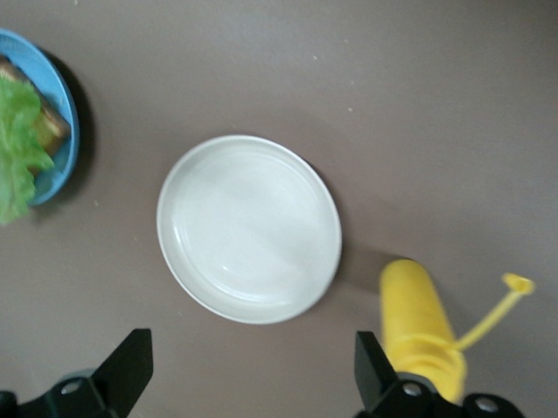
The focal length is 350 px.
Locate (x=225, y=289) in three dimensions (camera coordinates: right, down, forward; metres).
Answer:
(-0.061, 0.091, 0.391)

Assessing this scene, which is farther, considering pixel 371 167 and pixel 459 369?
pixel 371 167

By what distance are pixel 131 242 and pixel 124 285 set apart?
63 mm

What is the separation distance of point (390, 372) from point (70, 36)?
0.455m

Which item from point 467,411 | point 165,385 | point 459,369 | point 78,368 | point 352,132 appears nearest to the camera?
point 467,411

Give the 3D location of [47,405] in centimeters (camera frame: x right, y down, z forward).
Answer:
(-6.7, 5.7, 9.8)

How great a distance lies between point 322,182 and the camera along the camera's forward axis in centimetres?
34.7

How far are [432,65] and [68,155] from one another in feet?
1.307

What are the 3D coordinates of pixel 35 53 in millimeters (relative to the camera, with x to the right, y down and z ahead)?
(-265, -169, 376)

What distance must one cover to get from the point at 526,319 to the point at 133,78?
0.466 metres

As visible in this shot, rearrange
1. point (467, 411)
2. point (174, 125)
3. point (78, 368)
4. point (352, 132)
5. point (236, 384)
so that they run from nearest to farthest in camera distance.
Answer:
point (467, 411)
point (352, 132)
point (174, 125)
point (236, 384)
point (78, 368)

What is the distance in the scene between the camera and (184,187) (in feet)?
1.204

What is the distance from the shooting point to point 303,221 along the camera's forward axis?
1.159ft

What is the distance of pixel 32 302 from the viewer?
1.606 ft

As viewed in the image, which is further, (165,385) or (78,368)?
(78,368)

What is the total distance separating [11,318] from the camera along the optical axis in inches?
19.95

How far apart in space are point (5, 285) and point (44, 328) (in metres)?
0.083

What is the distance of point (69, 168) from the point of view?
397 mm

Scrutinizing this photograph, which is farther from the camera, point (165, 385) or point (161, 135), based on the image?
point (165, 385)

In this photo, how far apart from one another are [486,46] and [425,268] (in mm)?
203

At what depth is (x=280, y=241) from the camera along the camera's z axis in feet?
1.200

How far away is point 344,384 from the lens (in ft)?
1.277

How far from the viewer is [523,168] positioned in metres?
0.300
